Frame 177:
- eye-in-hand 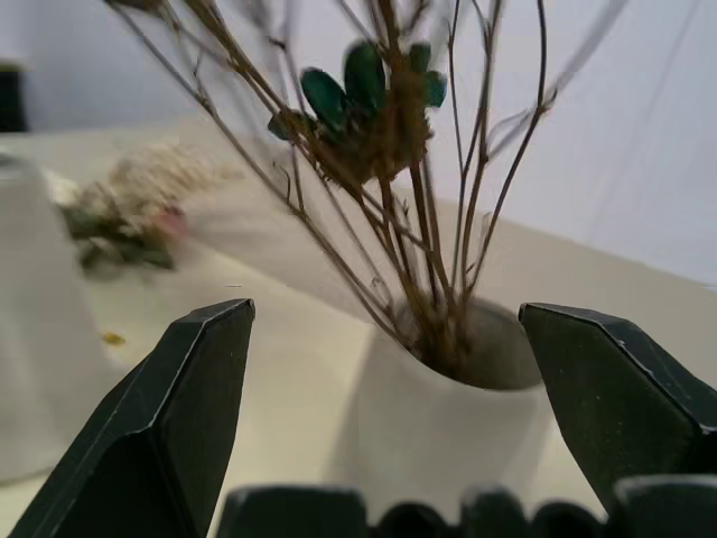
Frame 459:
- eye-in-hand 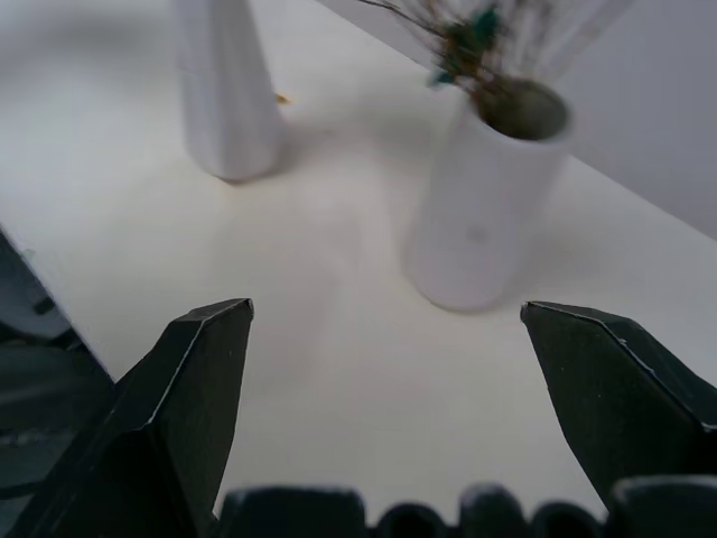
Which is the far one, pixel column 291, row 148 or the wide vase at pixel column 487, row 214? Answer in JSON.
{"value": "pixel column 291, row 148"}
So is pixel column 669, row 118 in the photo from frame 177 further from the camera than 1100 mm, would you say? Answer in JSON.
{"value": false}
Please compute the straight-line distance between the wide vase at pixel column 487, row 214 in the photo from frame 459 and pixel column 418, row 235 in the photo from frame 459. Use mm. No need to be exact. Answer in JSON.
{"value_mm": 57}
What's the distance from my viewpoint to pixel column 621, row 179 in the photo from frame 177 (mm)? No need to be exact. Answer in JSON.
{"value_mm": 566}
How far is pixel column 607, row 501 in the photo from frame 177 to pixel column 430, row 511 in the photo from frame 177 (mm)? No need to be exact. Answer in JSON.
{"value_mm": 35}
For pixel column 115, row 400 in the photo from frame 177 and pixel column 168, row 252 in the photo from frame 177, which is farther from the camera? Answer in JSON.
{"value": "pixel column 168, row 252 in the photo from frame 177"}
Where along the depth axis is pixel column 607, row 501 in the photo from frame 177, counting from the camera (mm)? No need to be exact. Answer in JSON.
{"value_mm": 70}
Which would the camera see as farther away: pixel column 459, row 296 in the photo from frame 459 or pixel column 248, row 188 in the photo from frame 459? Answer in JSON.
{"value": "pixel column 248, row 188 in the photo from frame 459"}
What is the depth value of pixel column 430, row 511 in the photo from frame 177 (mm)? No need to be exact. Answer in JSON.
{"value_mm": 56}
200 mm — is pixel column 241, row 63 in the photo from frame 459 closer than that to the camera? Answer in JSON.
{"value": false}
